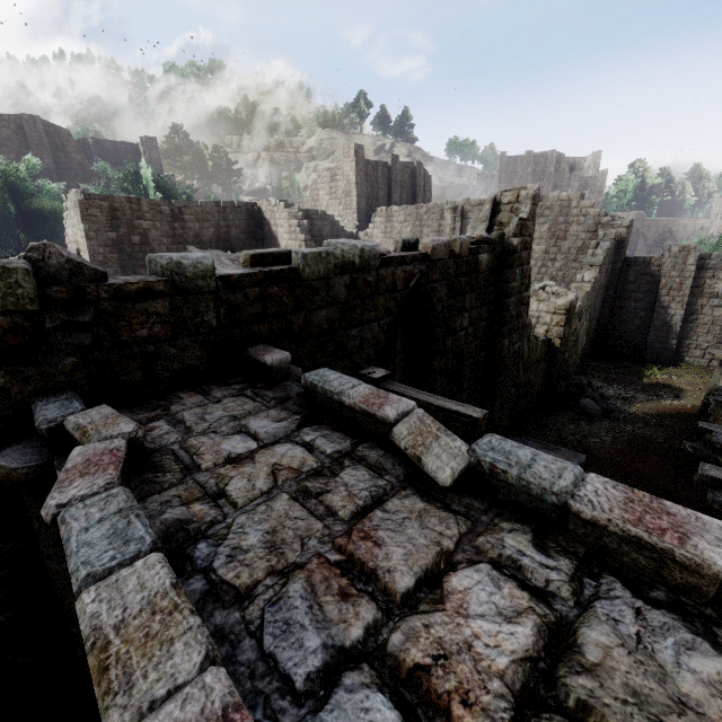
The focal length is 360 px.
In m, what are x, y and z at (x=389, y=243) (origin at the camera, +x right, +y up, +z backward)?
(2.37, 9.69, -29.69)

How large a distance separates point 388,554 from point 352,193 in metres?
33.1

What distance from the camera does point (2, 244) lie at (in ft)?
82.3

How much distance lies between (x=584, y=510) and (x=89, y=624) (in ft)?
6.62

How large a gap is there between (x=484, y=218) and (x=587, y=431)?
8.46 meters

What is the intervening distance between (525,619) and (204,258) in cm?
359

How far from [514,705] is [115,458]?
2.18 m

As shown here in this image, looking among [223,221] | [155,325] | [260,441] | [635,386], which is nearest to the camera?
[260,441]

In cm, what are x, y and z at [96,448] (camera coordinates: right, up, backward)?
(-157, -52, -214)

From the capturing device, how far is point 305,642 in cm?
137

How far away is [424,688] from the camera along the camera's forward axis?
1226 mm

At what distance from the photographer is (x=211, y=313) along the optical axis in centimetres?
370

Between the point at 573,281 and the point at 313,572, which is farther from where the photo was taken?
the point at 573,281

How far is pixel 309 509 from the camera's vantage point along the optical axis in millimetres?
2027

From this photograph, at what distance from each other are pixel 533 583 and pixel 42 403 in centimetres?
344

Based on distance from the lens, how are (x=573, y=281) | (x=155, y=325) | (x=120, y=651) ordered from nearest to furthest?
(x=120, y=651), (x=155, y=325), (x=573, y=281)

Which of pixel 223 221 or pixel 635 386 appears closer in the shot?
pixel 635 386

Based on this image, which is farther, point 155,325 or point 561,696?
point 155,325

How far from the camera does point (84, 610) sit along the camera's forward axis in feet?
4.02

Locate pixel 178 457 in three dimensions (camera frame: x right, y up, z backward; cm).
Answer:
(-127, -67, -252)

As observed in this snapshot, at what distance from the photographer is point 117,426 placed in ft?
7.86

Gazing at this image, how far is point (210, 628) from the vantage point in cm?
142

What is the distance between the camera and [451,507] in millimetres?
2031
